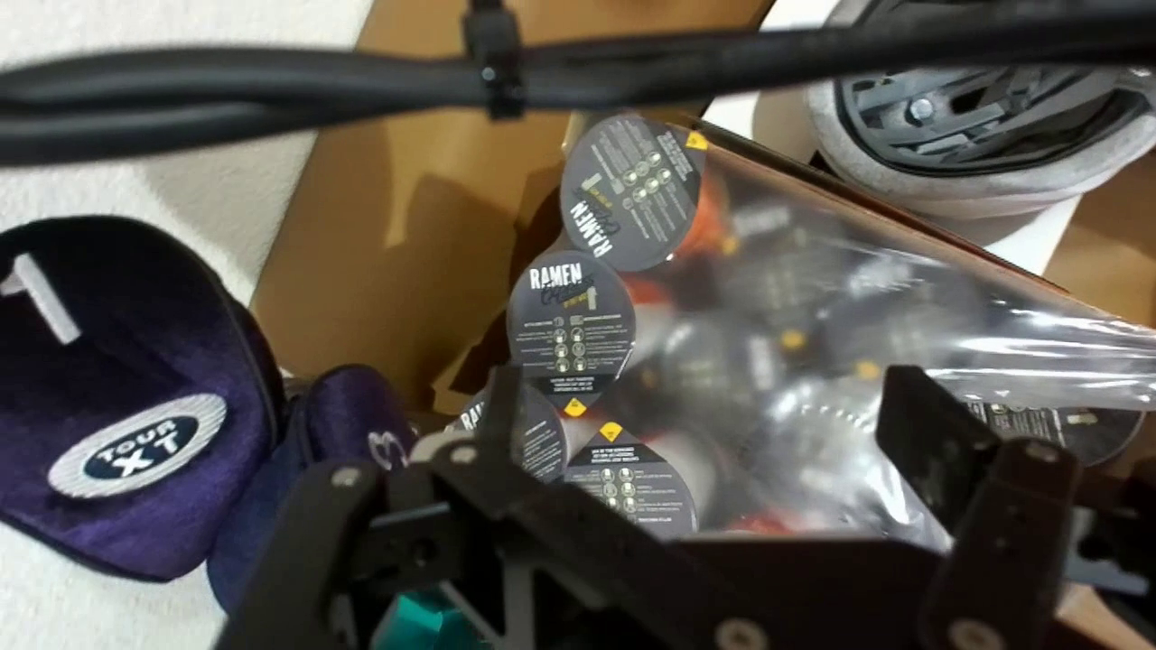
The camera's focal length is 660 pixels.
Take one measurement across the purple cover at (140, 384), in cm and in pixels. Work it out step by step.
Physical size ≈ 16.4 cm
Opposite edges: (140, 223), (140, 578)
Apparent size = 578 - 223 = 355 px
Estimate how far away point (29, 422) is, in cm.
25.5
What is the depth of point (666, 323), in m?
0.421
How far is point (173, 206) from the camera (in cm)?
45.3
